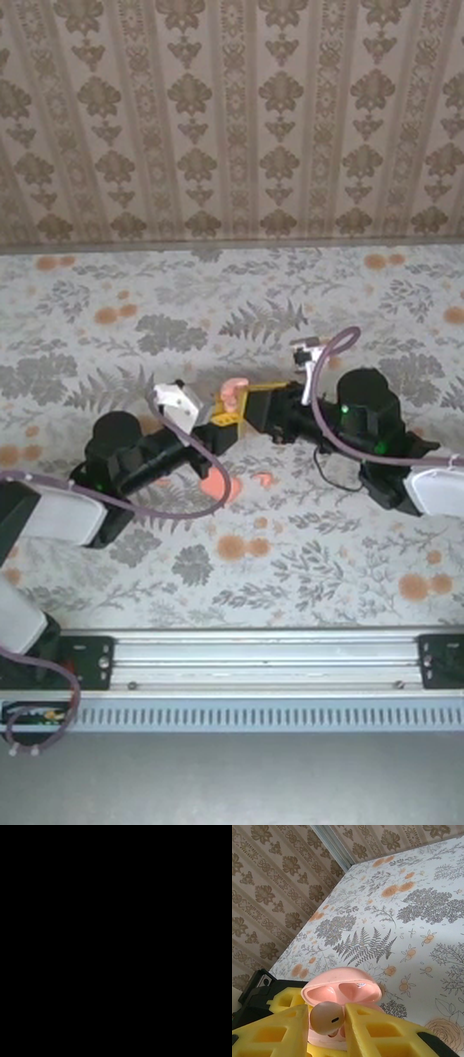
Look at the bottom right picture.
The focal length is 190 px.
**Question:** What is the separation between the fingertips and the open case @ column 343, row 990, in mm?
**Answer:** 18

